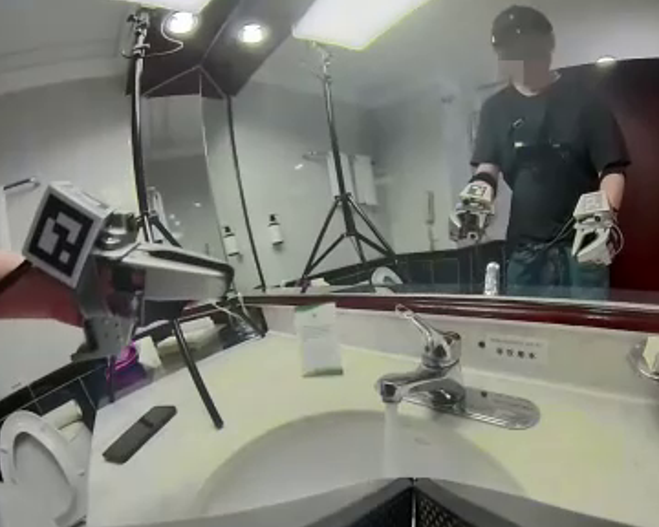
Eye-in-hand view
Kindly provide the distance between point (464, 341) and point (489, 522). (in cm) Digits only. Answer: 40.6
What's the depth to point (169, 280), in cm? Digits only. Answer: 25.9
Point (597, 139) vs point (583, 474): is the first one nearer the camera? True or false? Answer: false
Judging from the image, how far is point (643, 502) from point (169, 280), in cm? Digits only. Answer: 48.6
